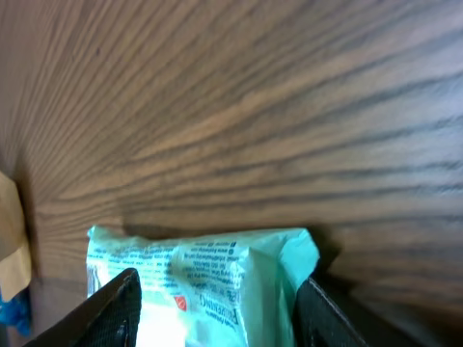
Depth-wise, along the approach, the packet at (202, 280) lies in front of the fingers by 6 millimeters.
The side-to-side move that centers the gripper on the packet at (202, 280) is 5 millimeters left.
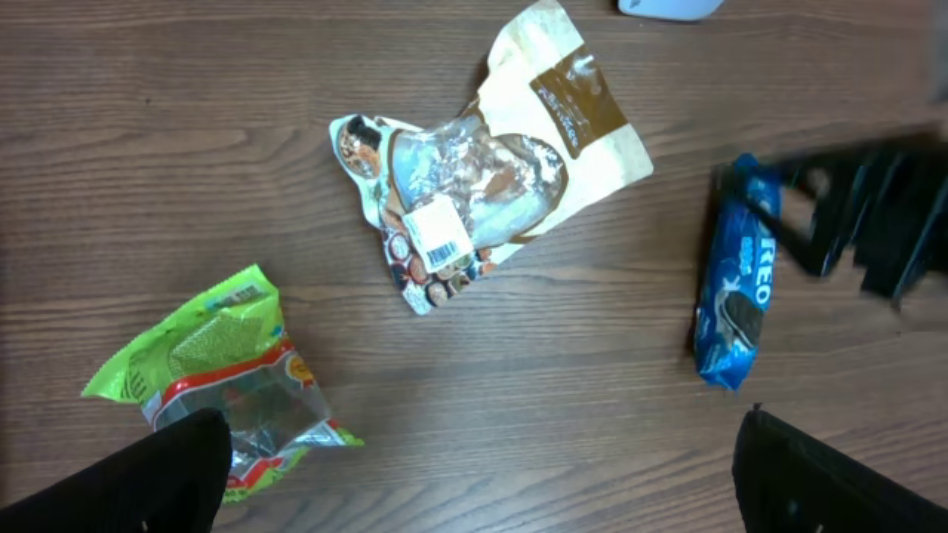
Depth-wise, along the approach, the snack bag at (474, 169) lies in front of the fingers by 268 millimeters.
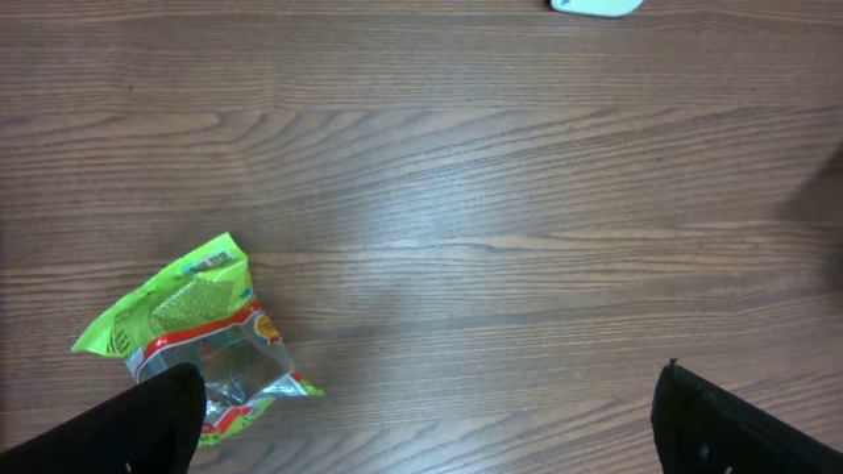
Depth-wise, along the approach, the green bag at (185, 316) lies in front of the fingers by 181 millimeters.
